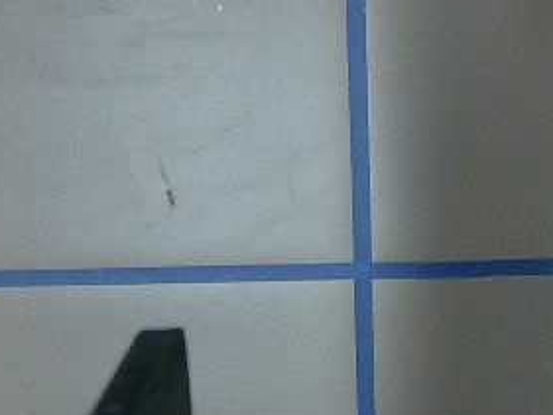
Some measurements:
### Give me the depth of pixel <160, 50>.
0.484 m

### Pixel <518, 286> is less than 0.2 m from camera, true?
No

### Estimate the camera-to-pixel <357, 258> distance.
0.506 m

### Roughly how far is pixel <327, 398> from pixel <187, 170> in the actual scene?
0.153 m

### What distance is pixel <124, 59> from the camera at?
0.488 m

